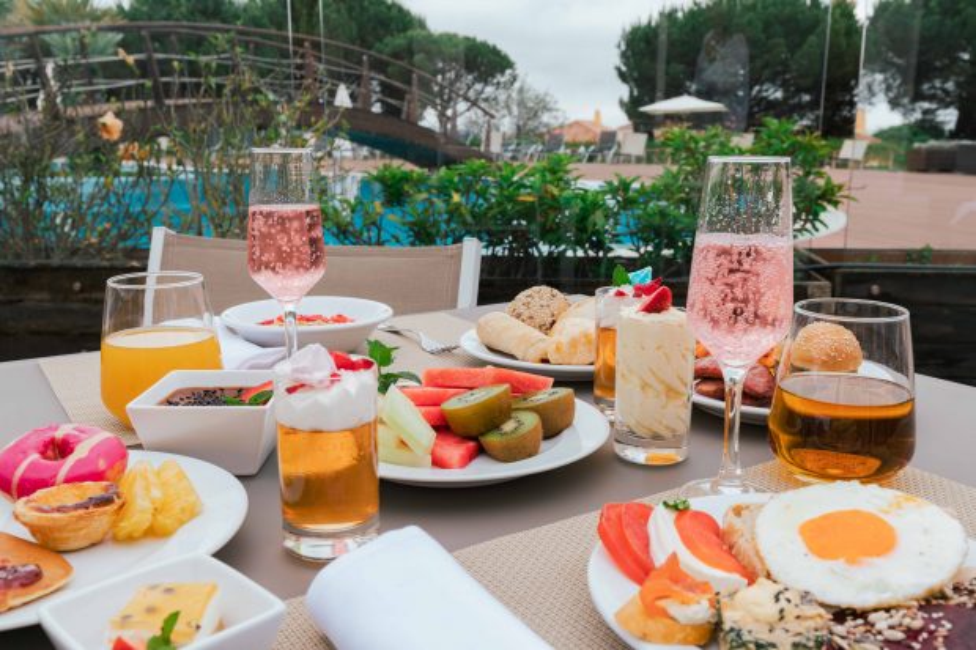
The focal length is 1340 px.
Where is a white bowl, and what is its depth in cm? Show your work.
Pixel: (310, 332)
Endpoints: (222, 321), (392, 315)
Span in pixels = √((392 - 222)² + (321 - 315)²) = 170 px
True span ≈ 16.4 cm
Distance = focal length · true span / span in pixels = 1340 · 16.4 / 170 = 129.3 cm
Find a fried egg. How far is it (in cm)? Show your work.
Pixel: (858, 543)
Endpoints: (756, 534), (965, 554)
Span in pixels = √((965 - 756)² + (554 - 534)²) = 210 px
True span ≈ 11.9 cm
Distance = focal length · true span / span in pixels = 1340 · 11.9 / 210 = 75.9 cm
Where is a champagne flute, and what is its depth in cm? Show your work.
Pixel: (742, 285)
Endpoints: (723, 493), (751, 156)
Span in pixels = √((751 - 723)² + (493 - 156)²) = 338 px
True span ≈ 23.4 cm
Distance = focal length · true span / span in pixels = 1340 · 23.4 / 338 = 92.8 cm
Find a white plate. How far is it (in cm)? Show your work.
Pixel: (501, 472)
Endpoints: (381, 477), (608, 433)
Span in pixels = √((608 - 381)² + (477 - 433)²) = 231 px
True span ≈ 16.3 cm
Distance = focal length · true span / span in pixels = 1340 · 16.3 / 231 = 94.6 cm
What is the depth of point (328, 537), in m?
0.830
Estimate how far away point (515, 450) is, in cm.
94.1
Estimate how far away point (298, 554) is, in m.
0.836
